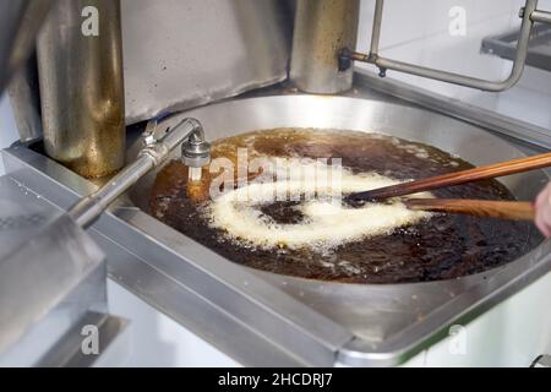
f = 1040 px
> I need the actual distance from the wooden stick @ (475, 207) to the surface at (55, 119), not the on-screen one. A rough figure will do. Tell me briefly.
Approximately 0.6 meters.
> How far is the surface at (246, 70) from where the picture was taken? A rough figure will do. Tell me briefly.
It's 1.9 meters away.
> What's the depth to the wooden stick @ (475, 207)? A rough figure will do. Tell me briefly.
Somewhere near 1.5 meters.
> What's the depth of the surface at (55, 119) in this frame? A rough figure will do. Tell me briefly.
The camera is 1.5 meters from the surface at (55, 119).
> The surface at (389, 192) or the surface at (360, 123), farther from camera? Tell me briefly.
The surface at (360, 123) is more distant.
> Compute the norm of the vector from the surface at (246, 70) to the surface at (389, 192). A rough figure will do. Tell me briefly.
Around 0.5 meters, point to point.
